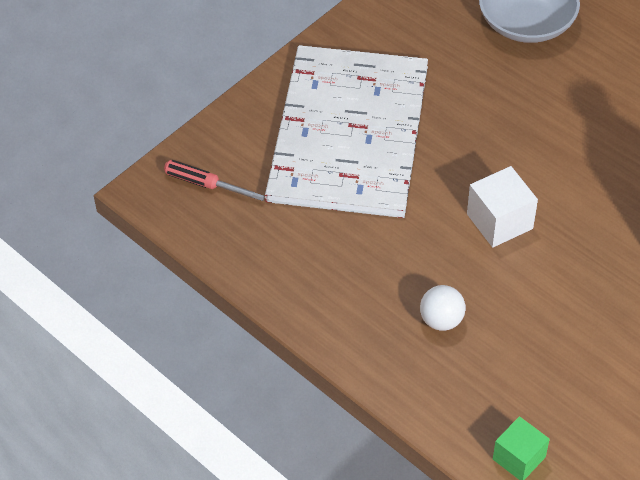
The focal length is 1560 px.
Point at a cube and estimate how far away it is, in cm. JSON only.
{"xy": [501, 206], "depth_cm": 140.6}
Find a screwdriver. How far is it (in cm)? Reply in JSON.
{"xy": [203, 178], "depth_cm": 146.9}
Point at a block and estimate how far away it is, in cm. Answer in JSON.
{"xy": [520, 448], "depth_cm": 127.5}
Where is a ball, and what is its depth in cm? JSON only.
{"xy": [442, 307], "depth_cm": 135.2}
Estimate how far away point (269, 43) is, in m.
2.719
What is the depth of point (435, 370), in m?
1.357
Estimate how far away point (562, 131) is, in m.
1.515
